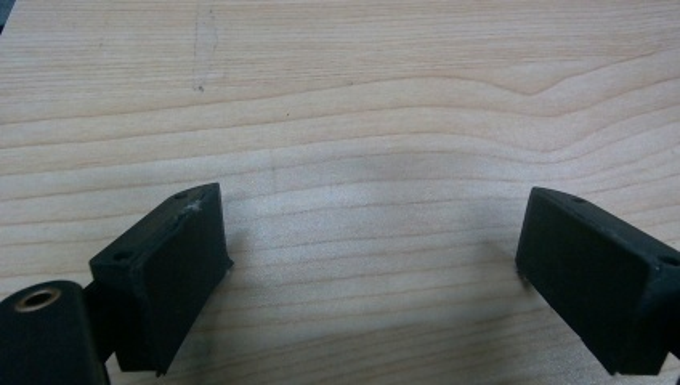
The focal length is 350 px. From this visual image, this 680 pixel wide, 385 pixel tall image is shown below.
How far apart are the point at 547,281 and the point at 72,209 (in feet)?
0.452

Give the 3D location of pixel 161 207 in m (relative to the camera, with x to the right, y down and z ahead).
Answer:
(-0.040, 0.003, 0.078)

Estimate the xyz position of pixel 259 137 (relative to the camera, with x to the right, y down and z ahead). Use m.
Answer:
(-0.028, -0.020, 0.122)

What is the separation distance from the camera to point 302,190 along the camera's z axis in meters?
0.114

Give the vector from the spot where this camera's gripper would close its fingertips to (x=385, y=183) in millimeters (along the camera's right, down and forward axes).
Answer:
(5, -10, 1)

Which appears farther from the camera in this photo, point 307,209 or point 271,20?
point 271,20

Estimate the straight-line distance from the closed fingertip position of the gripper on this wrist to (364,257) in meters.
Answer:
0.015

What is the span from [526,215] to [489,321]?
3.3 cm

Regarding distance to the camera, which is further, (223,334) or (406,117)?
(406,117)

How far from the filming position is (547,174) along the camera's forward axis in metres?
0.116

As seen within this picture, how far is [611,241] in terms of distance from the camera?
0.061 metres

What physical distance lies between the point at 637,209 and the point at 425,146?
0.070 metres

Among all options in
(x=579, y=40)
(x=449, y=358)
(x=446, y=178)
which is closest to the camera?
(x=449, y=358)

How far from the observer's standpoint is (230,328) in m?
0.097

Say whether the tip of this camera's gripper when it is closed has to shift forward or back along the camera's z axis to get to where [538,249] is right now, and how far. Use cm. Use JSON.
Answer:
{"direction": "back", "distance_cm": 3.3}

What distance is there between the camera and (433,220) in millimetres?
109

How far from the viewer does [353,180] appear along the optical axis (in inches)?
4.53

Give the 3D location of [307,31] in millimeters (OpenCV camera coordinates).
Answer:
(-14, -67, 144)

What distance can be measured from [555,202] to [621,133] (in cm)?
7.5

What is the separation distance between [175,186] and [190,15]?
83mm

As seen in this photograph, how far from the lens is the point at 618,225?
6.5 centimetres

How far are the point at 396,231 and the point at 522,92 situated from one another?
0.074 m

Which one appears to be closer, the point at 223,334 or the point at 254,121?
the point at 223,334

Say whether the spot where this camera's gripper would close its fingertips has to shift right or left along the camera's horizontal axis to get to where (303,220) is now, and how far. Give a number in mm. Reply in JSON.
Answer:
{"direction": "left", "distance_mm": 21}

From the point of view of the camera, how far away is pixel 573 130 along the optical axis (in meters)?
0.123

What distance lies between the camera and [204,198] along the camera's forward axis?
0.079m

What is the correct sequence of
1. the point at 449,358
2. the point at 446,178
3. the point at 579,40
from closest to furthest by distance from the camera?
1. the point at 449,358
2. the point at 446,178
3. the point at 579,40
